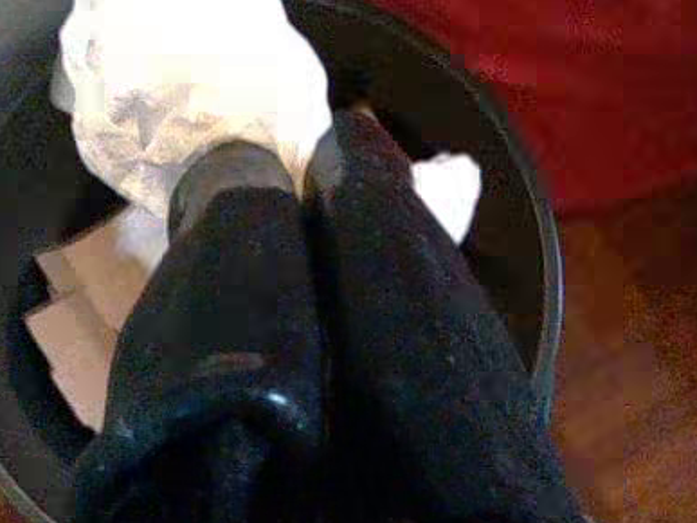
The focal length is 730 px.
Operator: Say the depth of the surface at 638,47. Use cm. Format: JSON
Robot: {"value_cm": 37.2}
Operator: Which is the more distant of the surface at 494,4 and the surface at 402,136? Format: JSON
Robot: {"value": "surface at 402,136"}
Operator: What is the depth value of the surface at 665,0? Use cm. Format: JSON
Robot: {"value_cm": 33.2}
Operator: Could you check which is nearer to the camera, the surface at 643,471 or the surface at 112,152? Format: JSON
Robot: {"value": "surface at 112,152"}
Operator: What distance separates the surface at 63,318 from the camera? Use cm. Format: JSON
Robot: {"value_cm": 38.1}
